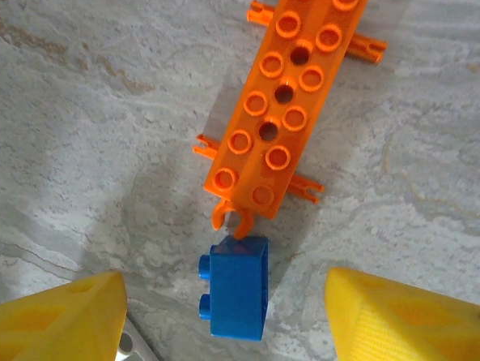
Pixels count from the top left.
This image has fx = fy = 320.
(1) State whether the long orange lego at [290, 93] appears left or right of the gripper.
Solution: Right.
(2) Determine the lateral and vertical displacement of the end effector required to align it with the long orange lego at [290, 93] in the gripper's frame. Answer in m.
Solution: Right 0.027m, then up 0.044m.
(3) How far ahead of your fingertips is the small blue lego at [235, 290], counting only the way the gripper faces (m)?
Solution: 0.016m.
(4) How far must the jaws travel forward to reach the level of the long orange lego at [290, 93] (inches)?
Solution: 2.3in.
